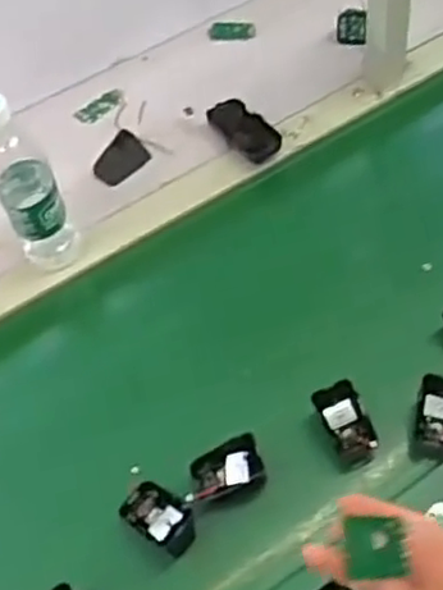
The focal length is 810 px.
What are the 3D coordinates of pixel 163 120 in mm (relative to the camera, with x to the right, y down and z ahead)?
(-76, -226, 1044)

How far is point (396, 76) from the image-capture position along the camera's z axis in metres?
1.021

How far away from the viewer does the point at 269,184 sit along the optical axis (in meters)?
0.953

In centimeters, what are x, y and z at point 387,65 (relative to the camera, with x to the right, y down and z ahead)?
(20.8, -28.7, 99.3)

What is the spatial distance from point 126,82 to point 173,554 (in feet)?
2.130

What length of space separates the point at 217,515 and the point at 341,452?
0.129 meters

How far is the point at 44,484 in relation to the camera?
3.288ft

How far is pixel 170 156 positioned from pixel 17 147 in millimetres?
249

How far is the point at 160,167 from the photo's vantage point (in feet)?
3.282

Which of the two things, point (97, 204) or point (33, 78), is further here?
point (33, 78)

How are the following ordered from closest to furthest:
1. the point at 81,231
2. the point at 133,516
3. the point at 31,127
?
1. the point at 133,516
2. the point at 81,231
3. the point at 31,127

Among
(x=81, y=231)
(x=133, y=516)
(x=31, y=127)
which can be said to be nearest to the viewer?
(x=133, y=516)

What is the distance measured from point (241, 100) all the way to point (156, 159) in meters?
0.135

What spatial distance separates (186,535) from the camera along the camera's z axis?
0.738 meters

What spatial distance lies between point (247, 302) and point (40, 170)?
285 millimetres

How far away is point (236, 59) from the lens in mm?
1100

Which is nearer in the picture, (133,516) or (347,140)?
(133,516)

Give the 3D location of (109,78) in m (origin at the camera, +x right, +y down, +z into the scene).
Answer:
(-0.155, -0.299, 1.111)

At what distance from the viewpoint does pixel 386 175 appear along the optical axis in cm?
92.7

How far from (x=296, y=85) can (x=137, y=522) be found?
0.592 m

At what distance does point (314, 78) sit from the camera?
3.467ft

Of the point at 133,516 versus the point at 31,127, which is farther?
the point at 31,127

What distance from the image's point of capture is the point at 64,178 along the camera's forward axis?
101.6 centimetres
